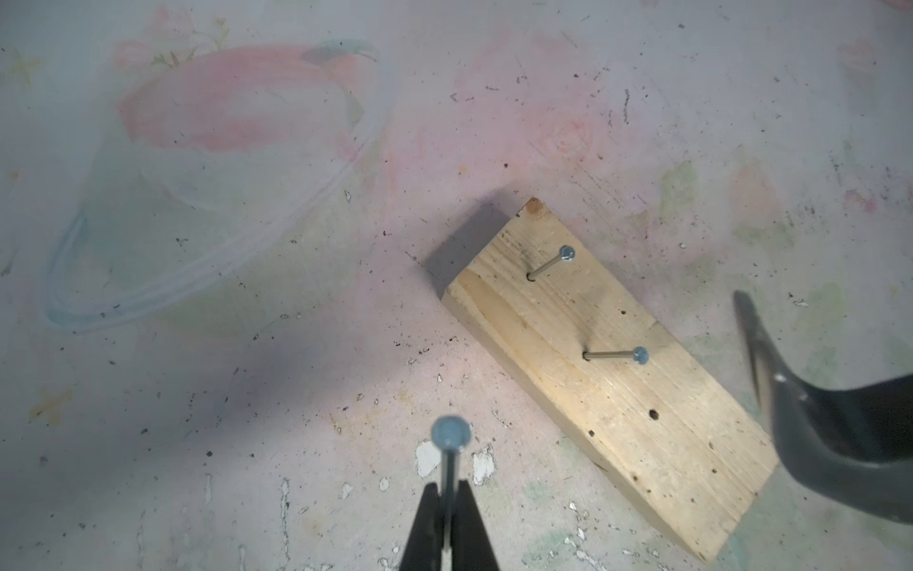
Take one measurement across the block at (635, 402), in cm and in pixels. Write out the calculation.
True size: about 20.0 cm
Opposite edges: (484, 246), (743, 513)
Size in pixels = sqrt((743 - 484)^2 + (513 - 246)^2) = 372 px
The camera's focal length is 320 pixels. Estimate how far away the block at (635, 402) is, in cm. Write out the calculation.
Distance = focal length * true size / size in pixels = 320 * 20.0 / 372 = 17.2 cm
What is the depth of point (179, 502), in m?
0.190
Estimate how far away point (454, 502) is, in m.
0.084
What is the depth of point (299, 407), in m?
0.203
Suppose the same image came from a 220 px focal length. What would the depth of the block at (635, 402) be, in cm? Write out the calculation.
Distance = focal length * true size / size in pixels = 220 * 20.0 / 372 = 11.8 cm
